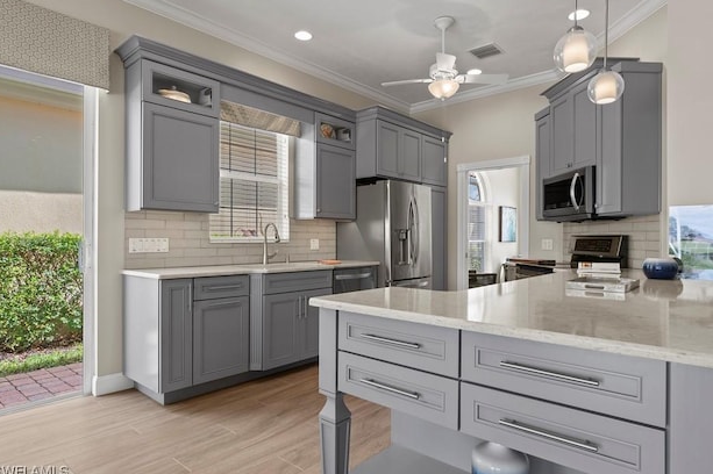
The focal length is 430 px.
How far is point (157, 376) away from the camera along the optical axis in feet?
9.52

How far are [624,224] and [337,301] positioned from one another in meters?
3.47

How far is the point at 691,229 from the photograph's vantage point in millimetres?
2943

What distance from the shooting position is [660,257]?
350 cm

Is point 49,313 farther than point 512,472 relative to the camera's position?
Yes

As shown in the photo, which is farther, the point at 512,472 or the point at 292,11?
the point at 292,11

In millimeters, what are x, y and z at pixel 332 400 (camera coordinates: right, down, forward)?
(-96, 643, 1692)

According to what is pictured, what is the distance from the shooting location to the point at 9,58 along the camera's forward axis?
8.78 feet

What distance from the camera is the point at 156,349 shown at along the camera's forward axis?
2.92 m

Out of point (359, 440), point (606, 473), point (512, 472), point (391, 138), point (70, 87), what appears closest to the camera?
point (606, 473)

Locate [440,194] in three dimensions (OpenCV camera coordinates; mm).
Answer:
(1087, -550, 5569)

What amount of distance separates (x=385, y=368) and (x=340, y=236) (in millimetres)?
3524

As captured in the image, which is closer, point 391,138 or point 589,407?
point 589,407

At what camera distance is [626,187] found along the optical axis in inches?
133

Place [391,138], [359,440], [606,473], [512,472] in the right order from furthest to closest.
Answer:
[391,138] → [359,440] → [512,472] → [606,473]

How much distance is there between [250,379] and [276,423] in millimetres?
919

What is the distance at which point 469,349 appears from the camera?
1.29 meters

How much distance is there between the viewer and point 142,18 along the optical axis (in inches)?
133

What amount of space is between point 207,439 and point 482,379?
1867 mm

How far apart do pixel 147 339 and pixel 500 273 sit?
6.12 meters

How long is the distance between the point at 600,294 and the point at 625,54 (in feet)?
9.88

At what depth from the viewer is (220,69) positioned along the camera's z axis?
11.5ft

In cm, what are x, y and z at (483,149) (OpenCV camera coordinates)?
(159, -110, 537)
